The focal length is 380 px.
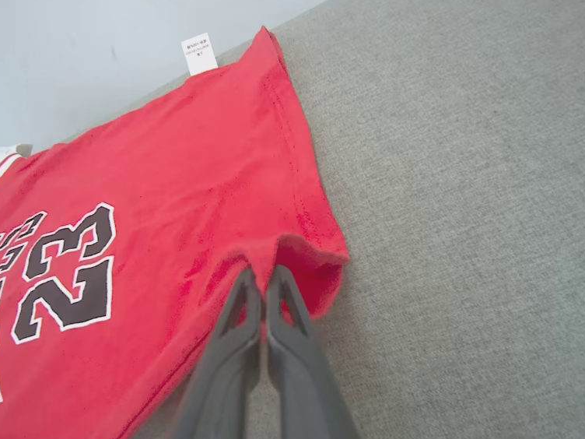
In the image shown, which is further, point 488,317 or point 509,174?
point 509,174

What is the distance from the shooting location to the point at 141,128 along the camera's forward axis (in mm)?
334

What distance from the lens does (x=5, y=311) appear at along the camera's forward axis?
24.7 centimetres

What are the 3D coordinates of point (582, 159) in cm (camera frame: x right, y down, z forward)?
(13.5, -2.8, 18.4)

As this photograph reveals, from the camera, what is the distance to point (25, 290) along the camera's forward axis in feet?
0.826

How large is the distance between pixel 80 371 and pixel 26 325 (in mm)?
65

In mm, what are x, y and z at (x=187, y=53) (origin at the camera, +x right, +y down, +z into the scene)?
(-94, -148, 357)

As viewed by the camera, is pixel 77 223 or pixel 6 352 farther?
pixel 77 223

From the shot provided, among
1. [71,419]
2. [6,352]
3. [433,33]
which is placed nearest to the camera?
[71,419]

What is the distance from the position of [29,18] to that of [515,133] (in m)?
0.536

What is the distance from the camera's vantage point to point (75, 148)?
0.356 metres

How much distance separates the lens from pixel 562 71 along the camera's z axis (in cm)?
22.1

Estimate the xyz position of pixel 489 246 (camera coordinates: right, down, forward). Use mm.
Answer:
(88, 12, 172)

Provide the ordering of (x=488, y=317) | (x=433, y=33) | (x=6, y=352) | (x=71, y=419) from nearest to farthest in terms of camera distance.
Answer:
(x=488, y=317), (x=71, y=419), (x=6, y=352), (x=433, y=33)

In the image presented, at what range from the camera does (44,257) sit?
266 millimetres

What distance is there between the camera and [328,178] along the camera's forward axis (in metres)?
0.222

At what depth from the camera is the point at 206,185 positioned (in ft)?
0.816

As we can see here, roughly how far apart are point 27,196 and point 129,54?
0.258 meters

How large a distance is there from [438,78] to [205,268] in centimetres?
18.1

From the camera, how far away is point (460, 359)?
0.486 feet

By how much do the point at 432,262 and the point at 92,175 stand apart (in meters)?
0.274

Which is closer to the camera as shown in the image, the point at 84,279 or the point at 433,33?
the point at 84,279

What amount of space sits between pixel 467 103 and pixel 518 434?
6.80 inches
